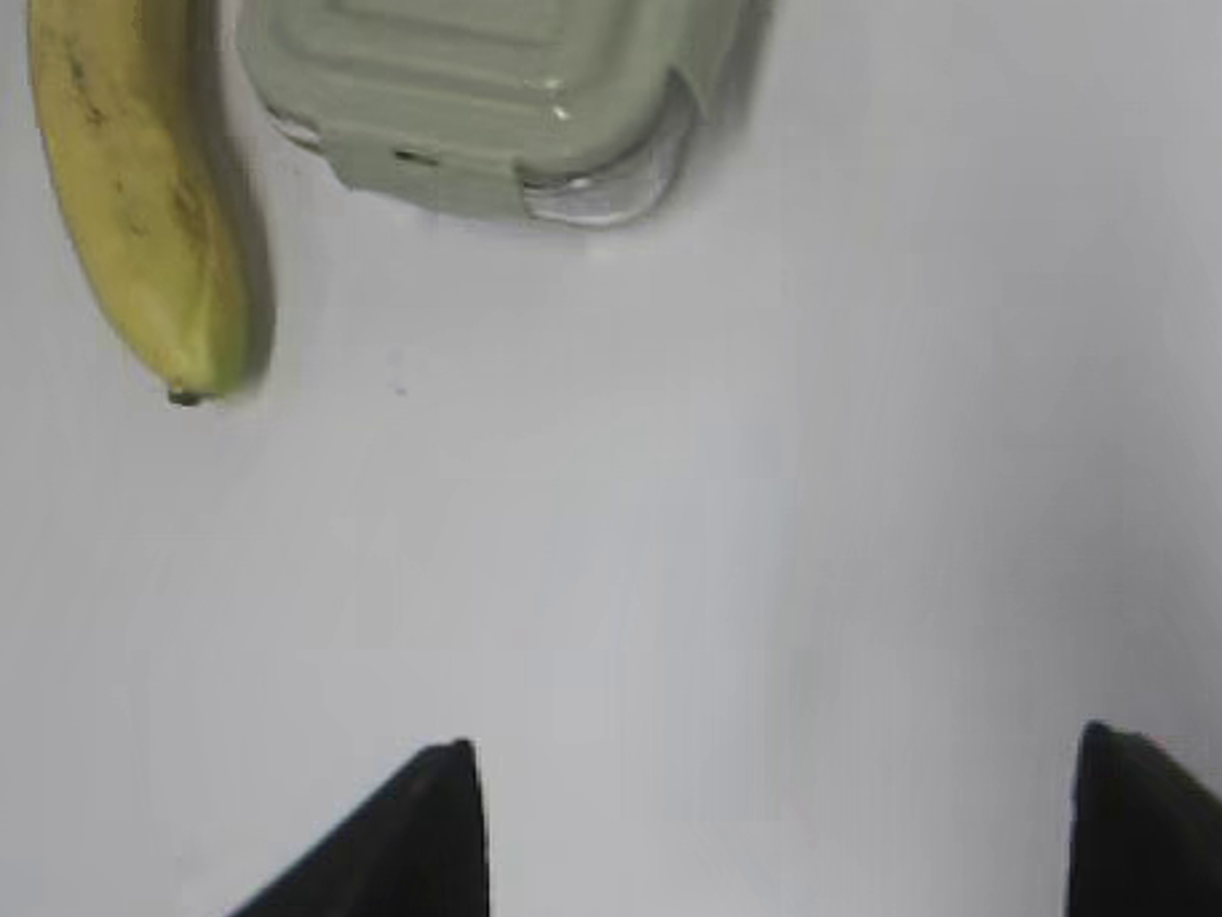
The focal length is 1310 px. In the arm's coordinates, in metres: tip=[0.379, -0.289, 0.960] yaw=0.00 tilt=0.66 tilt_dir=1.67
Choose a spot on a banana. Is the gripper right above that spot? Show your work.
Banana: pixel (140, 180)
Going straight down, the gripper lands at: (820, 850)
Offset right in the picture ≈ -0.160 m
Offset up in the picture ≈ 0.158 m
Picture right, in the arm's axes = (cos(yaw), sin(yaw)) = (cos(0.00), sin(0.00)) = (1.000, 0.000)
Picture up, in the arm's axes = (-sin(yaw), cos(yaw)) = (0.000, 1.000)
Move = offset right × picture right + offset up × picture up = -0.160 × (1.000, 0.000) + 0.158 × (0.000, 1.000) = (-0.160, 0.158) m
Target = tip + move = (0.379, -0.289) + (-0.160, 0.158) = (0.219, -0.131) m
Distance to move = √((-0.160)² + 0.158²) = 0.225 m
Lined up (within 0.02 m)? 0.225 ≥ 0.02, so no
